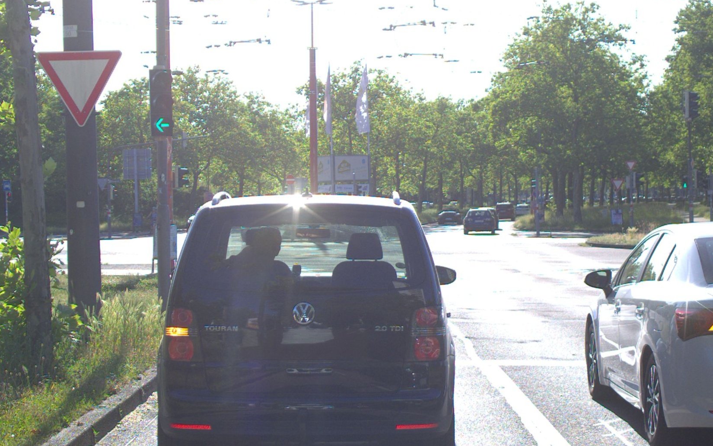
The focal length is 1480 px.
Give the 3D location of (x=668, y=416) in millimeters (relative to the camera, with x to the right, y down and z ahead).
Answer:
(1971, 1211, 9346)

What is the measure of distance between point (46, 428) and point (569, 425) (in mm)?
3732

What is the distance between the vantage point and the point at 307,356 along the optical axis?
802 cm

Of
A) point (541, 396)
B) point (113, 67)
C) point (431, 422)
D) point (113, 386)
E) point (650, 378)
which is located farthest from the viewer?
point (113, 67)

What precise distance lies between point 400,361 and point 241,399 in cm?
88

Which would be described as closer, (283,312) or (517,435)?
(283,312)

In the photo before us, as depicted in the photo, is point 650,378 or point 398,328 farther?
point 650,378

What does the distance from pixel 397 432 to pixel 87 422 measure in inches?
107

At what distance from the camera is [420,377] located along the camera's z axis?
8.03 meters

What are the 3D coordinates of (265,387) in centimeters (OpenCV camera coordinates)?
(-49, 89, 802)

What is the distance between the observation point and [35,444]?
8774 mm

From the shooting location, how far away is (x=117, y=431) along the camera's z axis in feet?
33.1

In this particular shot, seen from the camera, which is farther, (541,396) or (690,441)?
(541,396)

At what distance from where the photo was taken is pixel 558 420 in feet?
35.9

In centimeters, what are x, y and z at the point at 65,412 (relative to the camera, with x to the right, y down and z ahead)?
(-200, 130, 1017)

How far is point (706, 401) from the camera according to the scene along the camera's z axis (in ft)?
28.2

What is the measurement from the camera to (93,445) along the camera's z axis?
9.21 metres

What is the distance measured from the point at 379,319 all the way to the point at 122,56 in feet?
23.9

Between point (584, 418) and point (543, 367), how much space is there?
3.38m

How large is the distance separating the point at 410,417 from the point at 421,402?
0.10 metres

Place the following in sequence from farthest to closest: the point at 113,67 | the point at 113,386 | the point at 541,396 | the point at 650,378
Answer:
the point at 113,67 > the point at 541,396 > the point at 113,386 > the point at 650,378

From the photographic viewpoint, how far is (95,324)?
505 inches

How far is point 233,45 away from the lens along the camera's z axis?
33.4 meters
